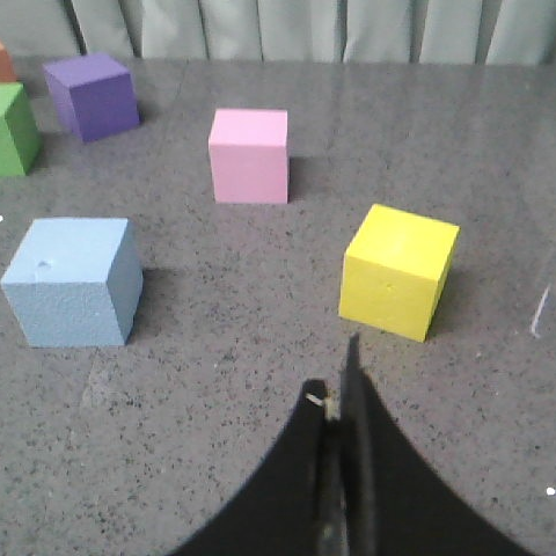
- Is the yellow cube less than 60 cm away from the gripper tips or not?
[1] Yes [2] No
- [1] Yes
